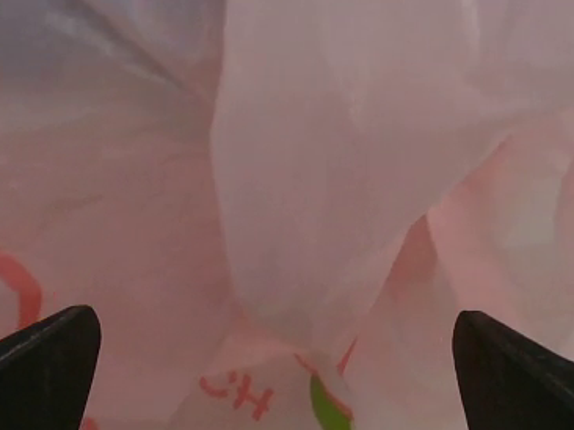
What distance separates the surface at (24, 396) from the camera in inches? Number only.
4.3
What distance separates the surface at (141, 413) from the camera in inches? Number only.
9.5
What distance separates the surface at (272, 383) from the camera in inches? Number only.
10.5
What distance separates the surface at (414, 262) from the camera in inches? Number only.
11.5
